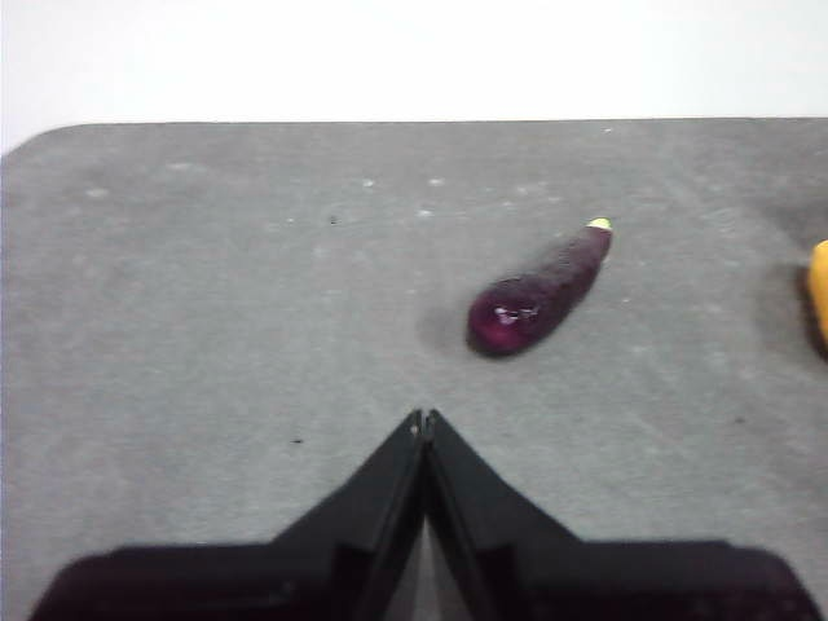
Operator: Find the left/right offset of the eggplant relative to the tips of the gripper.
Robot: 5.1 cm to the right.
